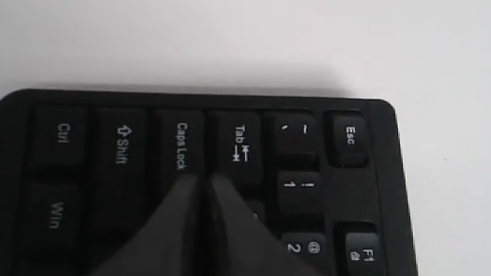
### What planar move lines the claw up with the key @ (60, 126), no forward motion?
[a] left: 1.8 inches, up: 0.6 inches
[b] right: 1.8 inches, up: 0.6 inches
[a]

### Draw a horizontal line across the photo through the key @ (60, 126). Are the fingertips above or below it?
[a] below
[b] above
[a]

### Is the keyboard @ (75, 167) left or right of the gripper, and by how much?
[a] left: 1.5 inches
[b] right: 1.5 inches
[a]

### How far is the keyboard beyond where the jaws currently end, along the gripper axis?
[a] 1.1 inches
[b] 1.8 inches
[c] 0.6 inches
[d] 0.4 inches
[a]

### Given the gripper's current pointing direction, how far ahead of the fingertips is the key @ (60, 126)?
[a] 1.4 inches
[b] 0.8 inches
[a]

